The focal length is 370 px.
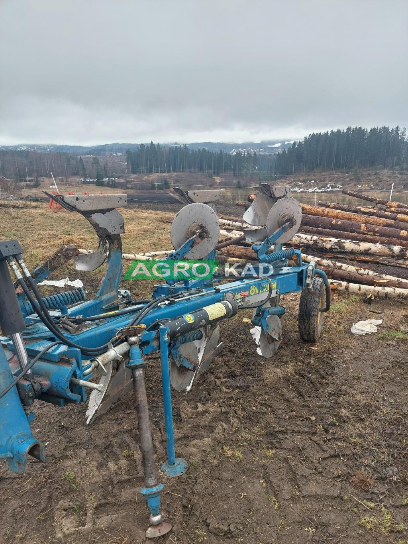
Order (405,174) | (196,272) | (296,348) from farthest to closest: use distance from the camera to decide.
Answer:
(405,174), (296,348), (196,272)

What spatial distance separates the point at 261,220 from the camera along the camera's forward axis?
206 inches

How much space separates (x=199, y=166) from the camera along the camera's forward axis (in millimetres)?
36688

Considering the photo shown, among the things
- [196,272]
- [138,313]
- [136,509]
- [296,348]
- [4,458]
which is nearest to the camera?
[4,458]

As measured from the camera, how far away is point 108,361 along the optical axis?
2445 mm

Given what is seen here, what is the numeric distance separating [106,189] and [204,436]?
26094 mm

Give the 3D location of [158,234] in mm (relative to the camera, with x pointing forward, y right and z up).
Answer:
(11969, -1456, 1183)

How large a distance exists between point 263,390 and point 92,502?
6.91 feet

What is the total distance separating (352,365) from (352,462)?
172 centimetres

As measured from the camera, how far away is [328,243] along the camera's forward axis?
9141mm

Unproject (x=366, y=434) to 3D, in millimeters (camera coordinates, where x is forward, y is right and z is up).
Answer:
(3504, 1521, -1515)

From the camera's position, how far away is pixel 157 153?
127 feet

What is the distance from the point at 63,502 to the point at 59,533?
25 centimetres

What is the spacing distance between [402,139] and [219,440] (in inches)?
1952

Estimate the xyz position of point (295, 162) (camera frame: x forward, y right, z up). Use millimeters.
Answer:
(43594, 10585, 12785)

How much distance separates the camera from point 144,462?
7.82 feet

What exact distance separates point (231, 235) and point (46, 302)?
689 centimetres

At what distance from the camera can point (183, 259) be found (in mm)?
4016

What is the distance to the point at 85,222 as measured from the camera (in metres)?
15.0

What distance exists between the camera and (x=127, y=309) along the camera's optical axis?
330 cm

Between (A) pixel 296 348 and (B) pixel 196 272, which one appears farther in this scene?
(A) pixel 296 348

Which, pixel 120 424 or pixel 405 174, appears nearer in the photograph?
pixel 120 424

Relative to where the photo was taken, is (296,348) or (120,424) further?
(296,348)
